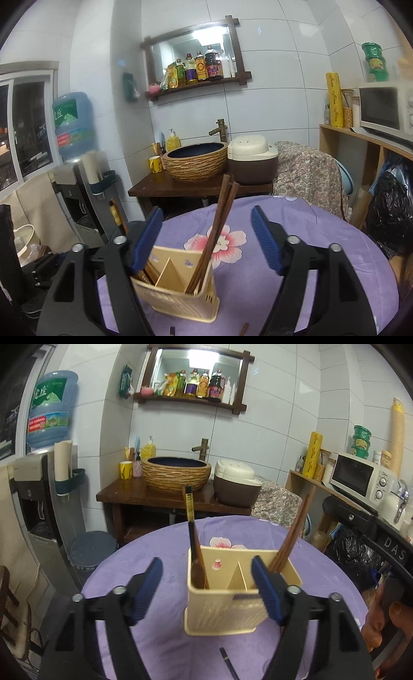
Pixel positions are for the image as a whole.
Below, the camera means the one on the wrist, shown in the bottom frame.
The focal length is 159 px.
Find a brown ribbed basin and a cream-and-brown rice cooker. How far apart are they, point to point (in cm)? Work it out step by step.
Brown ribbed basin: pixel (176, 475), depth ≈ 68.1 cm
Cream-and-brown rice cooker: pixel (236, 485), depth ≈ 66.8 cm
Gap across the image ≈ 26.5 cm
Depth gap = 68.1 - 66.8 = 1.3 cm
Distance = √(gap across the image² + depth gap²) = √(26.5² + 1.3²) = 26.5 cm
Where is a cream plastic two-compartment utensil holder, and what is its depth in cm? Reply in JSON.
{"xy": [222, 602], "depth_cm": 15.6}
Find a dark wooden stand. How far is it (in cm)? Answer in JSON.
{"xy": [124, 494], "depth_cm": 69.1}
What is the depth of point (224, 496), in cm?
72.5
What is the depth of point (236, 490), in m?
0.687
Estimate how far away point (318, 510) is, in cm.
101.4
